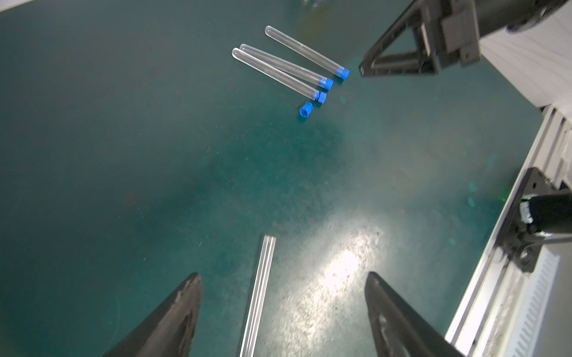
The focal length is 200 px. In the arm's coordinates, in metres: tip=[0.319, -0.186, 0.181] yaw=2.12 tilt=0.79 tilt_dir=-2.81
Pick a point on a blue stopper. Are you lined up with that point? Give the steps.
Blue stopper: pixel (307, 109)
Spot straight below the gripper: (253, 254)
Error right in the picture ≈ 0.074 m
Error up in the picture ≈ 0.201 m
Picture right, in the arm's axes = (cos(yaw), sin(yaw)) = (cos(2.12), sin(2.12)) = (-0.522, 0.853)
Picture up, in the arm's axes = (-sin(yaw), cos(yaw)) = (-0.853, -0.522)
Move = error right × picture right + error up × picture up = 0.074 × (-0.522, 0.853) + 0.201 × (-0.853, -0.522) = (-0.210, -0.042) m
Goal = tip + move = (0.319, -0.186) + (-0.210, -0.042) = (0.109, -0.228) m
Distance to move = √((-0.210)² + (-0.042)²) = 0.214 m
Lined up (within 0.02 m)? 0.214 ≥ 0.02, so no
